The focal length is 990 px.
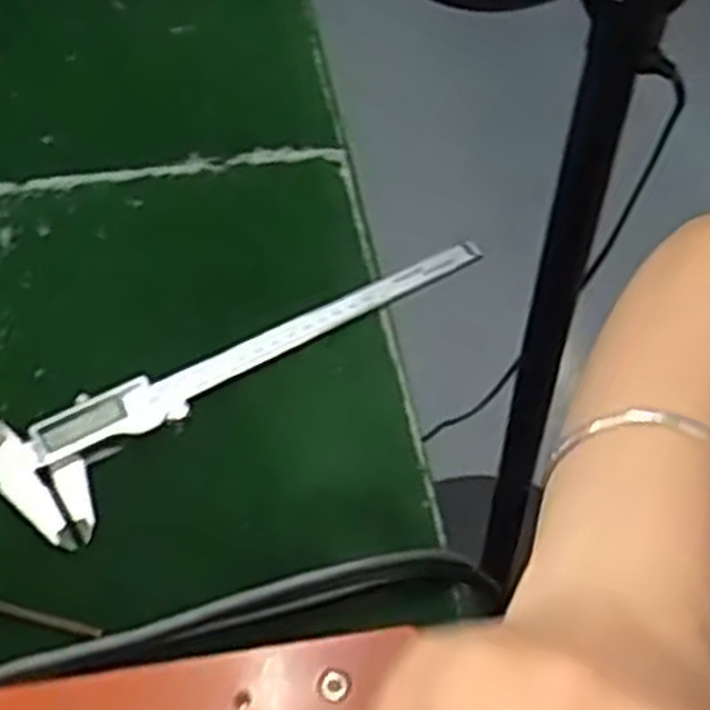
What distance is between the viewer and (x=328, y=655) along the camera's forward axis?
310 millimetres

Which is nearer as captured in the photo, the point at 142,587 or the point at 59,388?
the point at 142,587

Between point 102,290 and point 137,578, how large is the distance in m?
0.18

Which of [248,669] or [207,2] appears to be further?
[207,2]

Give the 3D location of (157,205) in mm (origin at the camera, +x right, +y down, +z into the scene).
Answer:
(-120, -91, 598)

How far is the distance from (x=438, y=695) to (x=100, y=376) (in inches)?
14.05

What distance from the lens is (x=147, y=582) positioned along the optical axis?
0.44 m

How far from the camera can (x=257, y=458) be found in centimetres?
48.9

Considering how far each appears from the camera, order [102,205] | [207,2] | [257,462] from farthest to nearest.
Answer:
[207,2]
[102,205]
[257,462]

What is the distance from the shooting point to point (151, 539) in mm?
455

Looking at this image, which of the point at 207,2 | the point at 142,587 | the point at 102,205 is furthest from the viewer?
the point at 207,2

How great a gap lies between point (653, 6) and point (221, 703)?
0.48 metres

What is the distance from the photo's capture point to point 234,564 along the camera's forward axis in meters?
0.45

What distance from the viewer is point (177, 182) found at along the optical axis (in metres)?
0.62

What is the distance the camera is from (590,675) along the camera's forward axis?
184 mm

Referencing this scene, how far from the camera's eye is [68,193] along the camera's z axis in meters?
0.61

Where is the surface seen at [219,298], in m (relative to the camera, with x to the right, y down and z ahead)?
(-0.076, -0.032, 0.554)

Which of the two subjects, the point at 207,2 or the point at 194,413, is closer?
the point at 194,413

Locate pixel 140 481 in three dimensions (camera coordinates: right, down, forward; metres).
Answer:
(-0.102, 0.060, 0.475)

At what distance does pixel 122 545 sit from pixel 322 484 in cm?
9.7

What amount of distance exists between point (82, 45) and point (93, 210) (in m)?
0.18

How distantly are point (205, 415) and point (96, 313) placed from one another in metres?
0.09

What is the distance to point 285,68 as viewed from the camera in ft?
2.28
